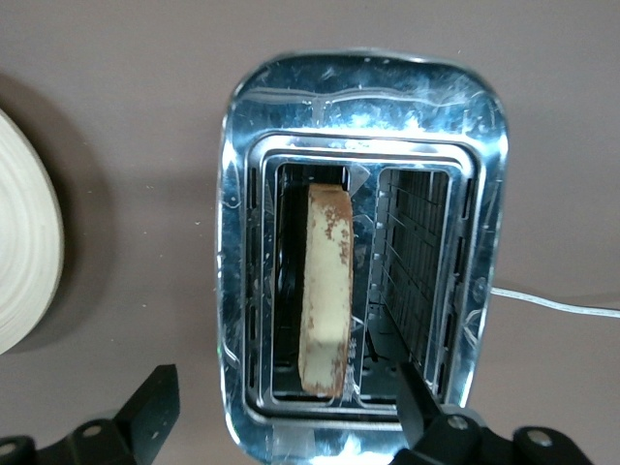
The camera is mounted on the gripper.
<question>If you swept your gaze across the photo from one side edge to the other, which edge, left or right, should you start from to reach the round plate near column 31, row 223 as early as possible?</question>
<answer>Left</answer>
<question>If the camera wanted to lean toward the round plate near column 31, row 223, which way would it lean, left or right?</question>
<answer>Left</answer>
